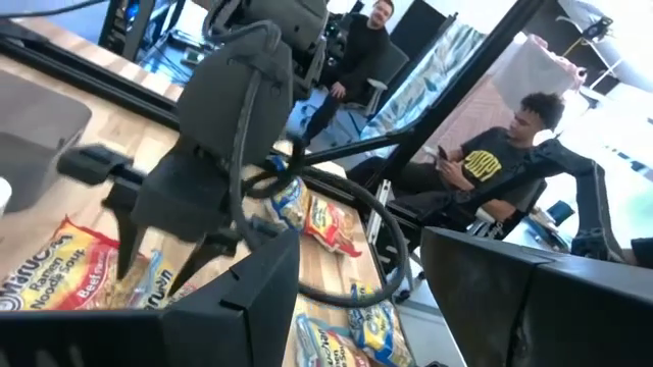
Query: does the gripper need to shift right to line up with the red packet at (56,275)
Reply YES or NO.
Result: NO
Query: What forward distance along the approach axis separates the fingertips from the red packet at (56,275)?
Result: About 0.158 meters, forward only.
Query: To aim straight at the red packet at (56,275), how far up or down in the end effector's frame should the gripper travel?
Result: The red packet at (56,275) is 0.124 meters down.
